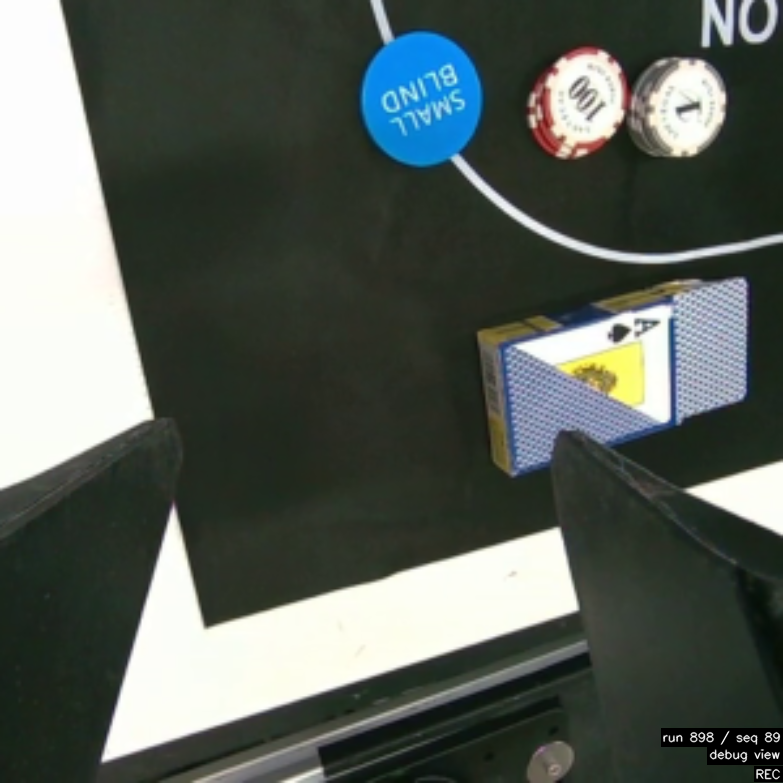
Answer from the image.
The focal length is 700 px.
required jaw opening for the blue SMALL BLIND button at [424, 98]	50 millimetres
